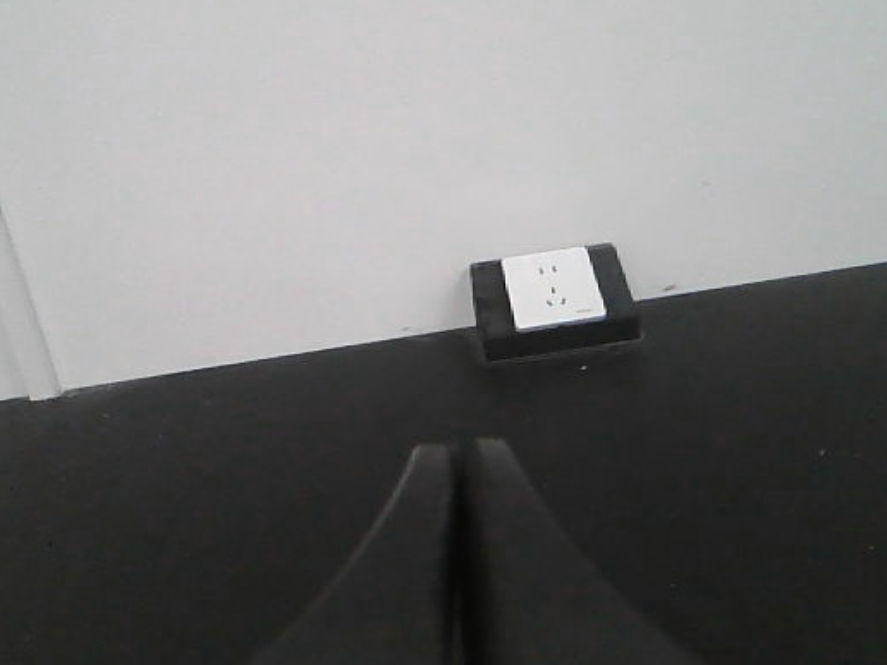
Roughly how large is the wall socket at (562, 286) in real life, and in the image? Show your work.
Actual size ≈ 8.4 cm
Opposite edges: (509, 295), (596, 281)
Size in pixels = √((596 - 509)² + (295 - 281)²) = 88 px
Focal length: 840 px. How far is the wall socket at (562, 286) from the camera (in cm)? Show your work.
Distance from the camera = focal length × actual size / size in pixels = 840 × 8.4 / 88 = 80.2 cm
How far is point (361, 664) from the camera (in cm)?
6.6
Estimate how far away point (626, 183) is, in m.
0.821
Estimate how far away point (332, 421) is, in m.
0.703
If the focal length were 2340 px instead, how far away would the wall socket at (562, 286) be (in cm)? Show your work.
Distance from the camera = focal length × actual size / size in pixels = 2340 × 8.4 / 88 = 223.4 cm
